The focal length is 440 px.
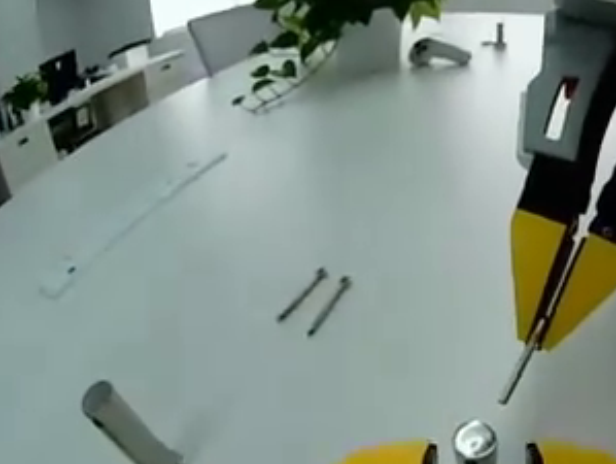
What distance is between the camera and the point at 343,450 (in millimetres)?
188

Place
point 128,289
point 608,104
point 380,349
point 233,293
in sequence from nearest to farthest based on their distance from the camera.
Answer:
point 608,104
point 380,349
point 233,293
point 128,289

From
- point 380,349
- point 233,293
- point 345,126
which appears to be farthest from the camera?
point 345,126

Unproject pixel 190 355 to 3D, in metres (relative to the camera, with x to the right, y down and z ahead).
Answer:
(-0.081, 0.076, 0.272)

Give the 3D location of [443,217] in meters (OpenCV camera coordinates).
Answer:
(0.106, -0.012, 0.329)

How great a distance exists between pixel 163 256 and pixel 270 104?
453mm

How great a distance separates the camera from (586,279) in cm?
12.3

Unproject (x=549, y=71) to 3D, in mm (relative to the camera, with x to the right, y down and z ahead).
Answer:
(86, -63, 138)

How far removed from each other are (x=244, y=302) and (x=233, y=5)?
348.7cm

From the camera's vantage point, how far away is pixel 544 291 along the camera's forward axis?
13.4 cm

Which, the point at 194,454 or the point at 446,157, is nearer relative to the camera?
the point at 194,454

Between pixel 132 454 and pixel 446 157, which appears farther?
pixel 446 157

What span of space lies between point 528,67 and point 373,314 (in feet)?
2.227

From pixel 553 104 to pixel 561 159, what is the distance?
0.023 metres

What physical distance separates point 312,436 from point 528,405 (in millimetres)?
108

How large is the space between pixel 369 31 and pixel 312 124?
31.9 cm

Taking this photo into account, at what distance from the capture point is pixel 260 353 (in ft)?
0.844

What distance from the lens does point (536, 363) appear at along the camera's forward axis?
19.3 cm

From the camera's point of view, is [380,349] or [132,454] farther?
[380,349]

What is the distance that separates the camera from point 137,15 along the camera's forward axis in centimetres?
391.4

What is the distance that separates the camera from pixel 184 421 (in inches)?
8.99

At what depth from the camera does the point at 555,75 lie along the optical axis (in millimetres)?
136

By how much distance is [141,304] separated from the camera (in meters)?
0.337
